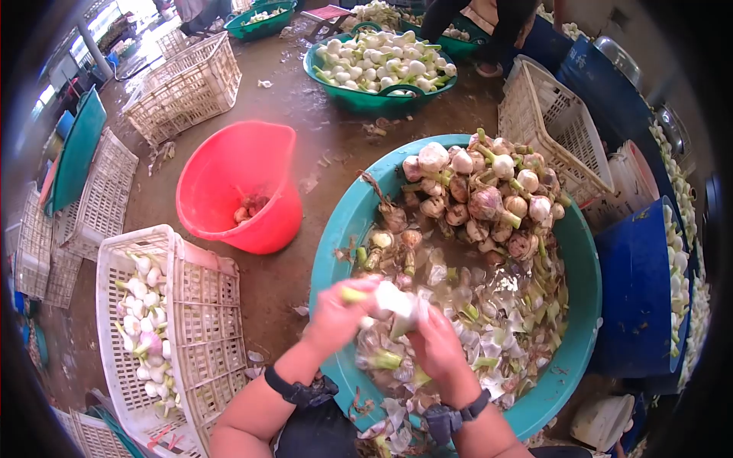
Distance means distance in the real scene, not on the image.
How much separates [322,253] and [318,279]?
46 millimetres

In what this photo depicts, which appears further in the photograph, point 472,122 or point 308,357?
point 472,122

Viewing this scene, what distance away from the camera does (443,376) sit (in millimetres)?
262

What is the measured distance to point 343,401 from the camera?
31.6 centimetres

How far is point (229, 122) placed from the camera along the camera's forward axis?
0.813 meters

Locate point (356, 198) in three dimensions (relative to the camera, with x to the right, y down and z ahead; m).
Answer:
(-0.012, -0.062, 0.433)

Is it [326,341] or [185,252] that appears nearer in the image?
[326,341]

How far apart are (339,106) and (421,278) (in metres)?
0.630

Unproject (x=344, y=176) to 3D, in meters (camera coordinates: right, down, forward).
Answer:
(-0.056, -0.168, 0.702)

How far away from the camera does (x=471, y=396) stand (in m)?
0.235

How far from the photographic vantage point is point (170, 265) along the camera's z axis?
11.99 inches

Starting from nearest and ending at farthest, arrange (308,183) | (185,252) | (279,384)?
1. (279,384)
2. (185,252)
3. (308,183)

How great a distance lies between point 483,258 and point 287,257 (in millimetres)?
509

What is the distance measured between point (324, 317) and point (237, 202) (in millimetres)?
506

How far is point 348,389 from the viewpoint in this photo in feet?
1.065

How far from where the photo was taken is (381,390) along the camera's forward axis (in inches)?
16.56

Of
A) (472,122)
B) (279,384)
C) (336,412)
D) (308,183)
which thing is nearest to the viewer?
(279,384)

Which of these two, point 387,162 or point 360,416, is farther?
point 387,162

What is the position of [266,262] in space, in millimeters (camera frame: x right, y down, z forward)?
(-266, 86, 611)

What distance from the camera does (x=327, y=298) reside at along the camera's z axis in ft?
0.960

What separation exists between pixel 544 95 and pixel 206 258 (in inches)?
54.49

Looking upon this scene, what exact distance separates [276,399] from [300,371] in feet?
0.186

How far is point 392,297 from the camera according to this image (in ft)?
1.062
